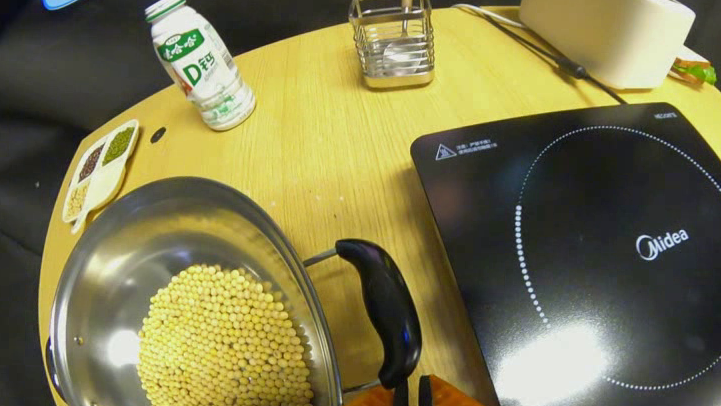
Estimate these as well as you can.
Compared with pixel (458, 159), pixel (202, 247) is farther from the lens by 0.045 m.
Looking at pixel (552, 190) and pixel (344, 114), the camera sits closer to pixel (552, 190).
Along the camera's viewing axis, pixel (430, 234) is 0.215 m out.
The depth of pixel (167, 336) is 0.208 m.
